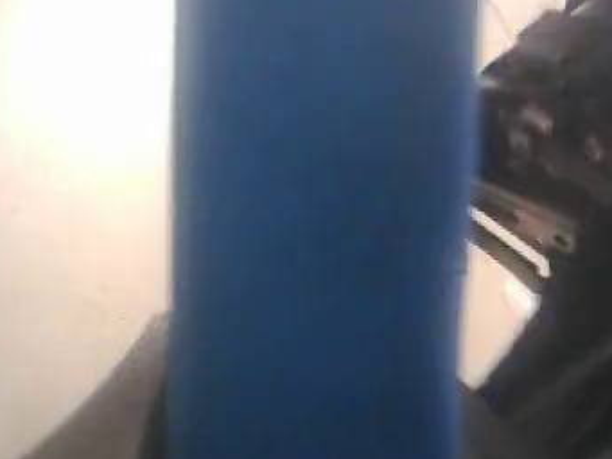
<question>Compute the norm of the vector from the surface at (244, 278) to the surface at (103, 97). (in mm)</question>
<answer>233 mm</answer>
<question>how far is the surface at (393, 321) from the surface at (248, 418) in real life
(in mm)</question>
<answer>14 mm</answer>
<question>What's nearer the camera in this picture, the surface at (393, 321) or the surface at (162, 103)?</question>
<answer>The surface at (393, 321)</answer>
